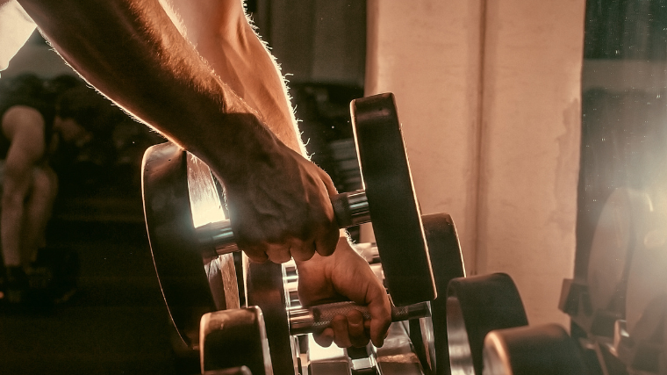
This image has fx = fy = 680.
<question>Depth check: which is nearer the camera, the knurled grip at (342, 308) or the dumbbell at (350, 210)?
1) the knurled grip
2) the dumbbell</question>
<answer>2</answer>
<question>The spot at (451, 258) — depth?
1) 391 millimetres
2) 787 millimetres
3) 194 millimetres
4) 96 millimetres</question>
<answer>2</answer>
<question>Report the depth value at the round metal weight plate at (392, 199).
1) 394 millimetres
2) 552 millimetres</question>
<answer>2</answer>
<question>Is the spot at (663, 275) or the spot at (268, 245) the nearer one?
1) the spot at (268, 245)
2) the spot at (663, 275)</question>
<answer>1</answer>
<question>The spot at (131, 23) is less than 900 millimetres from camera, true?
1) Yes
2) No</question>
<answer>1</answer>
<question>Distance of the knurled grip at (342, 308) relative to the round metal weight plate at (392, 199)?
1) 226 millimetres
2) 71 millimetres
3) 404 millimetres
4) 127 millimetres</question>
<answer>1</answer>
<question>Tell me the distance between the dumbbell at (350, 210) and the spot at (663, 275).
1) 1614 millimetres
2) 970 millimetres
3) 582 millimetres</question>
<answer>3</answer>
<question>Next, the distance between the spot at (268, 245) and the spot at (451, 258).
1) 290 millimetres
2) 949 millimetres
3) 524 millimetres
4) 1716 millimetres</question>
<answer>1</answer>
